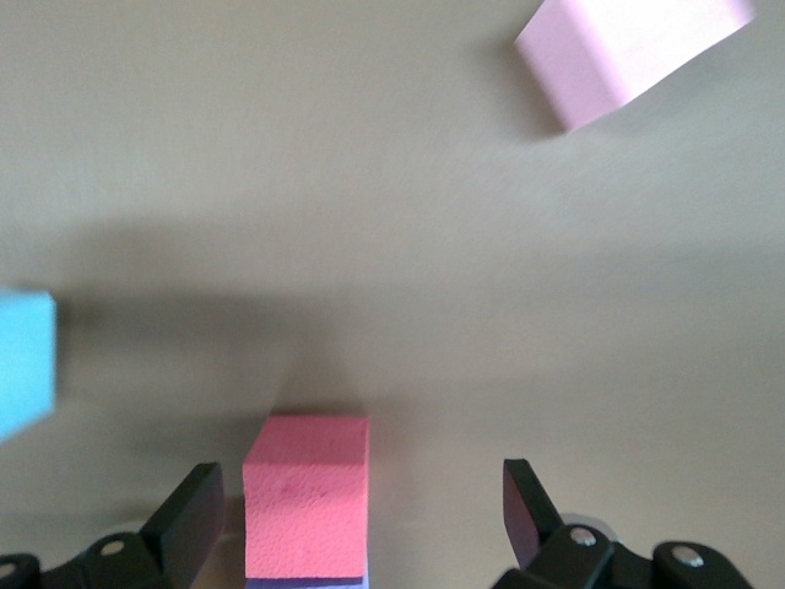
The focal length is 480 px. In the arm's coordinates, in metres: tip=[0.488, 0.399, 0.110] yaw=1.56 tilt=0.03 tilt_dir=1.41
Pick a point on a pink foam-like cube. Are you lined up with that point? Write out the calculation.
Pink foam-like cube: at (595, 54)
Going straight down, the gripper lands at: (369, 373)
Offset right in the image ≈ 0.105 m
Offset up in the image ≈ 0.160 m
Image right, in the arm's axes = (cos(yaw), sin(yaw)) = (cos(1.56), sin(1.56)) = (0.011, 1.000)
Image up, in the arm's axes = (-sin(yaw), cos(yaw)) = (-1.000, 0.011)
Move = offset right * image right + offset up * image up = 0.105 * (0.011, 1.000) + 0.160 * (-1.000, 0.011) = (-0.159, 0.107) m
New position = tip + move = (0.488, 0.399) + (-0.159, 0.107) = (0.329, 0.506) m
Length of the move = sqrt((-0.159)^2 + 0.107^2) = 0.192 m
Lined up (within 0.02 m)? 0.192 >= 0.02, so no
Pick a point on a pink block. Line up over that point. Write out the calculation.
Pink block: at (307, 460)
Going straight down, the gripper lands at: (369, 373)
Offset right in the image ≈ -0.030 m
Offset up in the image ≈ -0.026 m
Image right, in the arm's axes = (cos(yaw), sin(yaw)) = (cos(1.56), sin(1.56)) = (0.011, 1.000)
Image up, in the arm's axes = (-sin(yaw), cos(yaw)) = (-1.000, 0.011)
Move = offset right * image right + offset up * image up = -0.030 * (0.011, 1.000) + (-0.026) * (-1.000, 0.011) = (0.026, -0.030) m
New position = tip + move = (0.488, 0.399) + (0.026, -0.030) = (0.514, 0.369) m
Length of the move = sqrt(0.026^2 + (-0.030)^2) = 0.040 m
Lined up already (within 0.02 m)? 0.040 >= 0.02, so no
